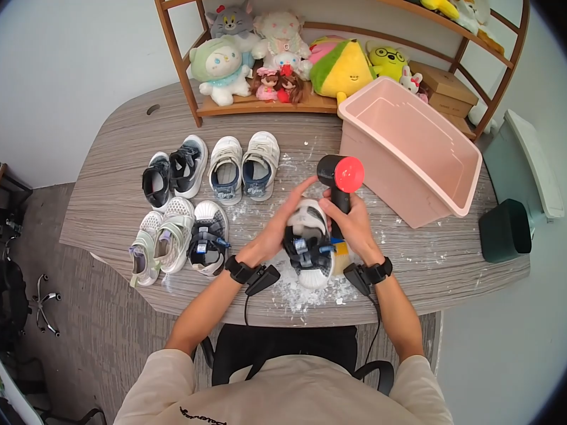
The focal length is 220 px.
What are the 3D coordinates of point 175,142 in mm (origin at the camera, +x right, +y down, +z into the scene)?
(-325, -214, 578)

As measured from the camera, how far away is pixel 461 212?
288 mm

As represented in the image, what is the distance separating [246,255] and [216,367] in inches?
19.20

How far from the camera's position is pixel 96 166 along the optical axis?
1.834 ft

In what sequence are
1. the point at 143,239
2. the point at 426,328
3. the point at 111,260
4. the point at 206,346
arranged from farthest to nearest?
the point at 426,328 → the point at 206,346 → the point at 111,260 → the point at 143,239

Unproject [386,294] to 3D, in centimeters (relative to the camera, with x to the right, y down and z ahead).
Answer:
(19.6, 15.2, 35.7)

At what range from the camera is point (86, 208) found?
503 millimetres

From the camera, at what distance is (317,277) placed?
398 millimetres

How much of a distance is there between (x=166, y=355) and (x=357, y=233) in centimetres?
37.8

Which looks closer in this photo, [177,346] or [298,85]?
[177,346]

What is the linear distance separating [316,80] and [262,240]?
1.517ft

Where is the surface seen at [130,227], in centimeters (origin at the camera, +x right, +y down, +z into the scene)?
(-39.7, 3.8, 46.7)

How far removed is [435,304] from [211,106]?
807 millimetres

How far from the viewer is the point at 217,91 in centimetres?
52.4

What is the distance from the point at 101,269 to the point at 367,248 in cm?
169.2

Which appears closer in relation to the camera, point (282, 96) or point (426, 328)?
point (282, 96)

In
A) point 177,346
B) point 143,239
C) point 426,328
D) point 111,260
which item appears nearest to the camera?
point 177,346

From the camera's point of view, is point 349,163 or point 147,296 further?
point 147,296

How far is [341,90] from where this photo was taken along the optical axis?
503mm

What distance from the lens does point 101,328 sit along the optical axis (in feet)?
3.16

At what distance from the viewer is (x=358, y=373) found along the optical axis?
51.4 cm

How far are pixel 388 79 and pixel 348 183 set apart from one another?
12.19 inches

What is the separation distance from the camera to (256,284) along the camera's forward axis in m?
0.38
